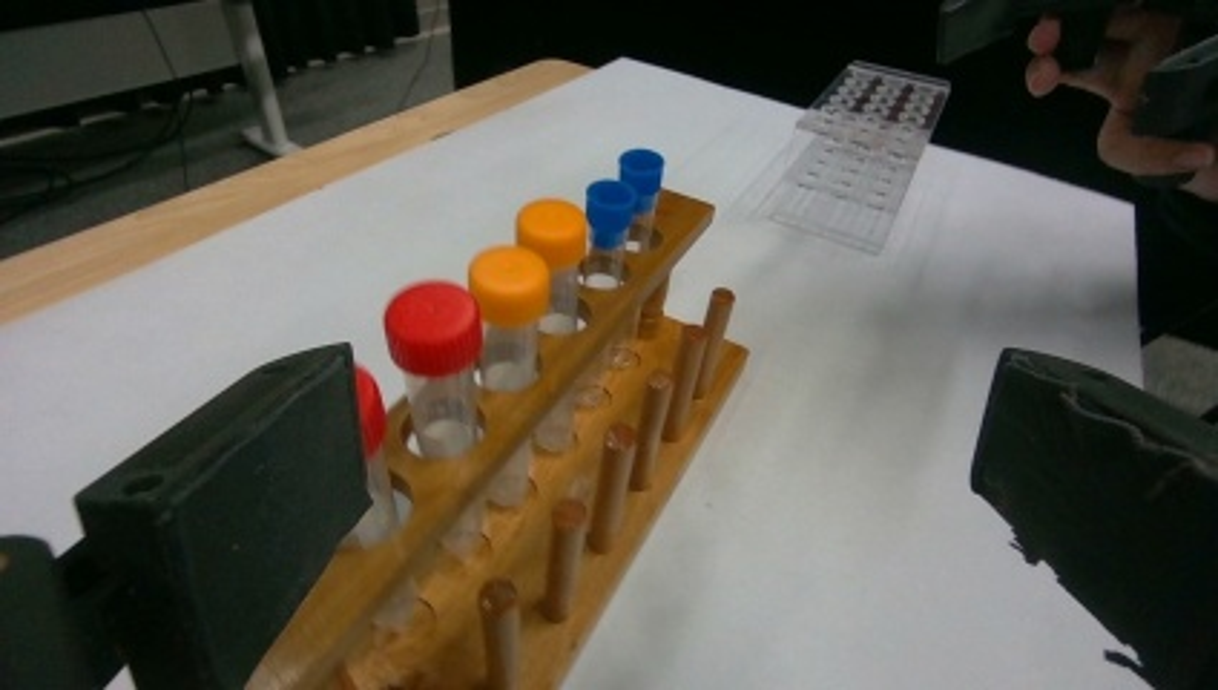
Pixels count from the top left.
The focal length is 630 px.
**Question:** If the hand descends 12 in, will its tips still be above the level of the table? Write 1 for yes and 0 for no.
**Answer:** 0

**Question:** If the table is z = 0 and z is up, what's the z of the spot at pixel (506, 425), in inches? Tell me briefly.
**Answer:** It's 3.3 in up.

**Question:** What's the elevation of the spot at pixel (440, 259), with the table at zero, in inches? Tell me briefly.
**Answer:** Its height is 0.0 in.

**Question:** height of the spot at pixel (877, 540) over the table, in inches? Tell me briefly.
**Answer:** It's 0.0 in up.

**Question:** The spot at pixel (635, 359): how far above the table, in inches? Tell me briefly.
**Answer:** It's 0.6 in up.

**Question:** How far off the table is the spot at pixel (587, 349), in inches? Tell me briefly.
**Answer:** Its height is 3.3 in.

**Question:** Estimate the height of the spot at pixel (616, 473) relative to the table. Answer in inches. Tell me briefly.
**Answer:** Its height is 2.4 in.

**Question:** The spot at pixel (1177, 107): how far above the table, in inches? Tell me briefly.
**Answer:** Its height is 6.3 in.

